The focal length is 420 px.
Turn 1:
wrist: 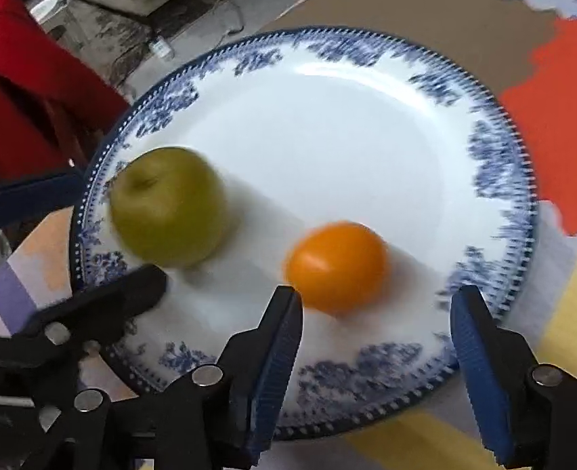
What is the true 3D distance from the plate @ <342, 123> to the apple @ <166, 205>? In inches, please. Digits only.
3.9
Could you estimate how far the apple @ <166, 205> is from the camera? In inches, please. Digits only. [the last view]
5.8
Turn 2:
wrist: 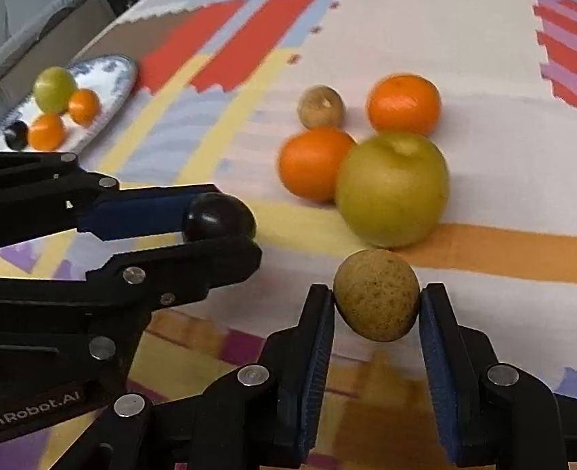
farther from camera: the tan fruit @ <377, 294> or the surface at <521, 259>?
surface at <521, 259>
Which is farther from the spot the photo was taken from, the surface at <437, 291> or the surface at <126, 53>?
surface at <126, 53>
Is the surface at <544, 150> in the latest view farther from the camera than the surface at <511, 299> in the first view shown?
Yes.
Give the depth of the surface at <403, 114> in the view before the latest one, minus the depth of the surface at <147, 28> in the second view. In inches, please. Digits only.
-10.2
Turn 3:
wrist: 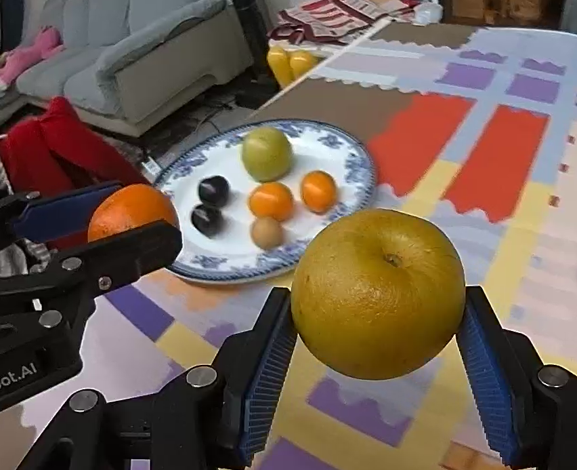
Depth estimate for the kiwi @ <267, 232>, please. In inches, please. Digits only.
12.3
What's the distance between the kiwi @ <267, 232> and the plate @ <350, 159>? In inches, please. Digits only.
4.4
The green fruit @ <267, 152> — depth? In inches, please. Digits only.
14.3
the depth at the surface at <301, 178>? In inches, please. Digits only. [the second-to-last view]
7.5
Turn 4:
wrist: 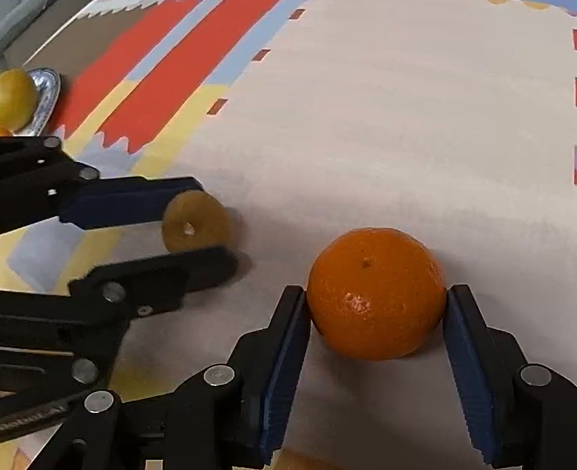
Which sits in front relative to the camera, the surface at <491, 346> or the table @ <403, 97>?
surface at <491, 346>
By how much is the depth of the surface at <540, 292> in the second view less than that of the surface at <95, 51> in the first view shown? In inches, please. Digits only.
63.3
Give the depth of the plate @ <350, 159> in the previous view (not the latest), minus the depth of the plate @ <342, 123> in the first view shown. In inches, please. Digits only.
6.6
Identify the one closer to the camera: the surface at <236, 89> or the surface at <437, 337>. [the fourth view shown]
surface at <437, 337>
